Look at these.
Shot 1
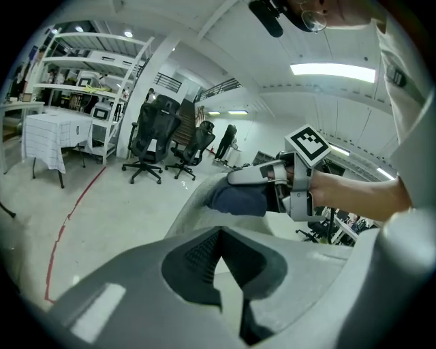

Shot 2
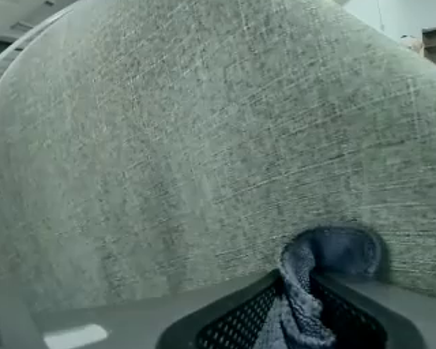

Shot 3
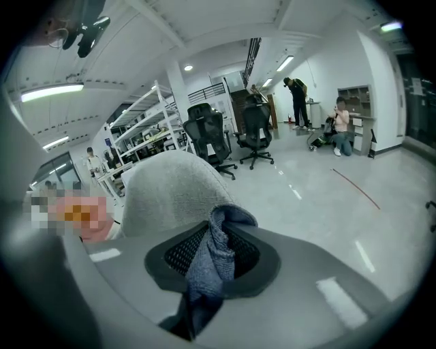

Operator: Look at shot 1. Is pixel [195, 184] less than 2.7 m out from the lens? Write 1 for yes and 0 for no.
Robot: 1
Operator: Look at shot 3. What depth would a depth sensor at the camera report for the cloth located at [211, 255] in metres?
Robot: The estimated depth of the cloth located at [211, 255] from the camera is 0.09 m.
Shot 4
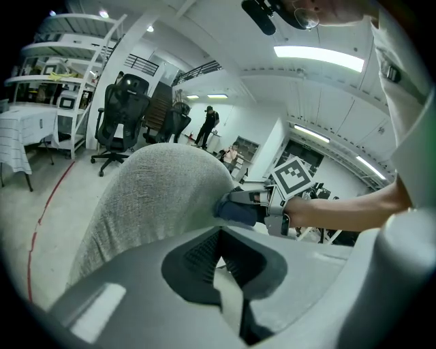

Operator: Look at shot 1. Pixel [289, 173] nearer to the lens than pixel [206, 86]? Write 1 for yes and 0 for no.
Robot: 1
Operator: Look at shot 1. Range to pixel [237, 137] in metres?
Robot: The distance between the lens and pixel [237, 137] is 4.31 m.
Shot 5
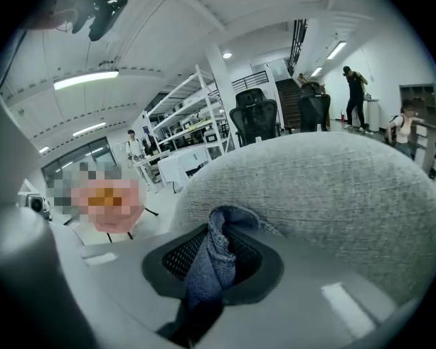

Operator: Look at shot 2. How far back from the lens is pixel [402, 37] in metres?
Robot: The distance from the camera to pixel [402, 37] is 1.85 m.
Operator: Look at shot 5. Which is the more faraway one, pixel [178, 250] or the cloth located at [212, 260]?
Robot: Checking pixel [178, 250] against the cloth located at [212, 260], the farther from the camera turns out to be the cloth located at [212, 260].
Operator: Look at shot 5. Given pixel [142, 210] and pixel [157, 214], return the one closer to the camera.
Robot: Checking pixel [142, 210] against pixel [157, 214], the one with less depth is pixel [142, 210].
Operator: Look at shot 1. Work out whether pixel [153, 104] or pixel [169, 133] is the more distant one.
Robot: Of the two, pixel [153, 104] and pixel [169, 133], the farther is pixel [169, 133].
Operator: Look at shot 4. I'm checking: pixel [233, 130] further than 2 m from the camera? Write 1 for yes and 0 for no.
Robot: 1
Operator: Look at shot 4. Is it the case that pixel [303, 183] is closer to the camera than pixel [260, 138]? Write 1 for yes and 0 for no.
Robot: 1
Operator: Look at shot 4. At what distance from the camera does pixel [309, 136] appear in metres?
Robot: Seen from the camera, pixel [309, 136] lies at a depth of 3.15 m.
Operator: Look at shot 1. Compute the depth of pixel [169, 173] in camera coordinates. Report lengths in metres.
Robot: The depth of pixel [169, 173] is 1.85 m.
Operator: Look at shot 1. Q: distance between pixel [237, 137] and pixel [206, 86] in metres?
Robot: The distance of pixel [237, 137] from pixel [206, 86] is about 4.93 m.
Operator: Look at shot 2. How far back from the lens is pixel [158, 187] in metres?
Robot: Pixel [158, 187] lies at roughly 0.13 m from the camera.
